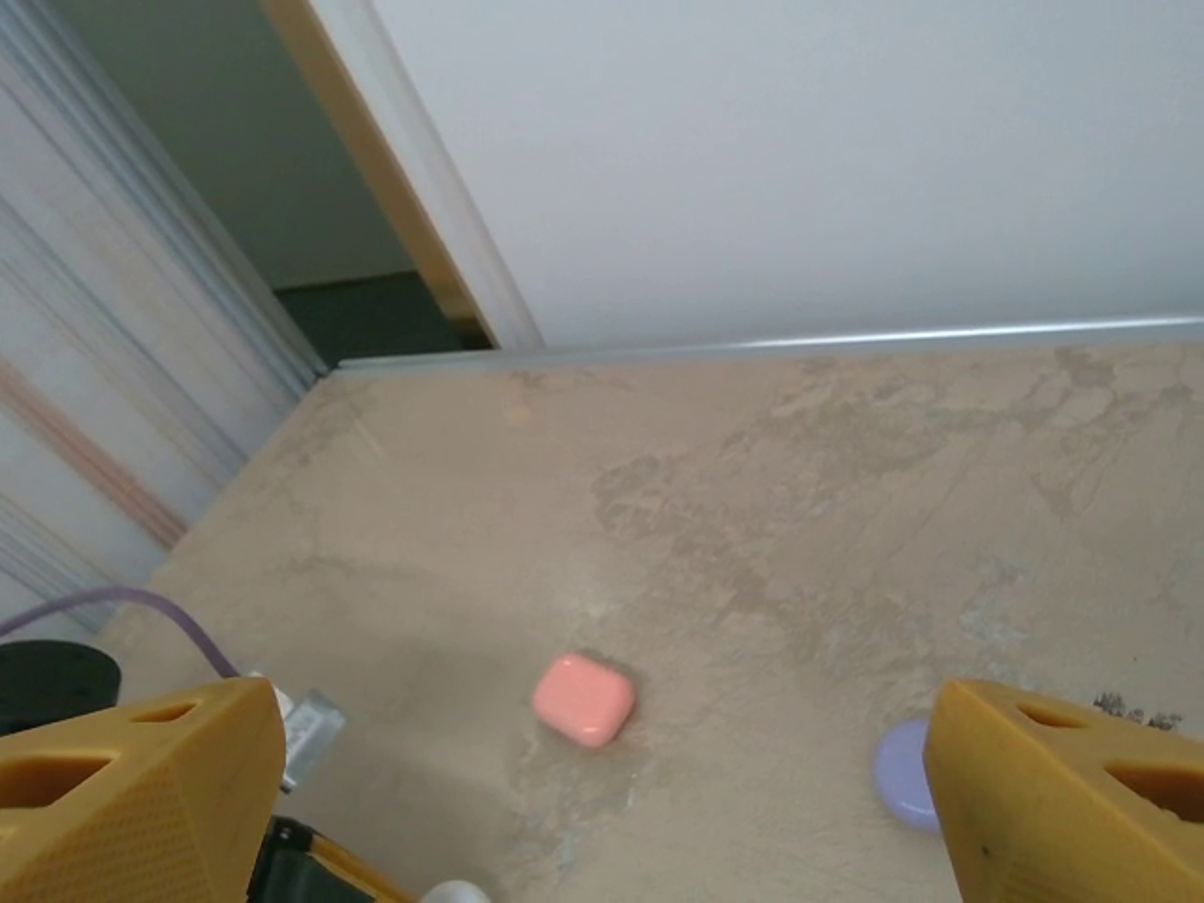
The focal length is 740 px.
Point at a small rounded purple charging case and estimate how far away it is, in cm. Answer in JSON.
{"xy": [907, 776], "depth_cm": 33.4}
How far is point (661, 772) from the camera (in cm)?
39.8
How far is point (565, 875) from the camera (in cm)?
37.7
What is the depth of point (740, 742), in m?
0.394
